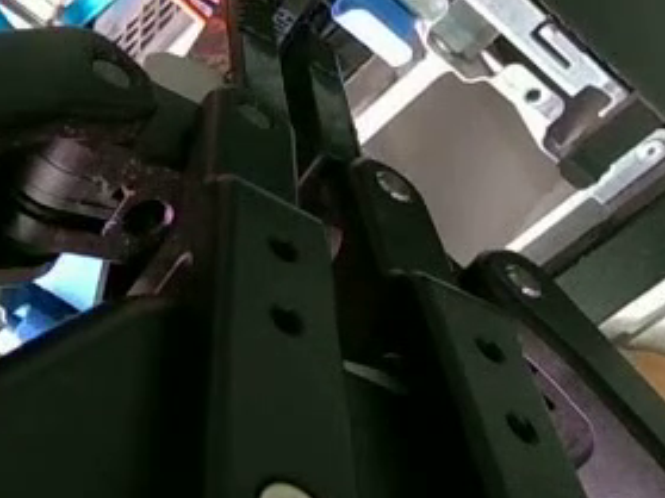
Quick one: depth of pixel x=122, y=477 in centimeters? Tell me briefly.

Roughly 7.2 cm from the viewpoint.

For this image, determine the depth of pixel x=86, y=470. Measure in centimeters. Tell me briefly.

Approximately 7.0 cm.

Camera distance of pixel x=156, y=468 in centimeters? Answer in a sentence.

It's about 7.4 cm away.

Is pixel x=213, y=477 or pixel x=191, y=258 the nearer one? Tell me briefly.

Looks like pixel x=213, y=477.

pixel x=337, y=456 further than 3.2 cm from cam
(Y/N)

Y

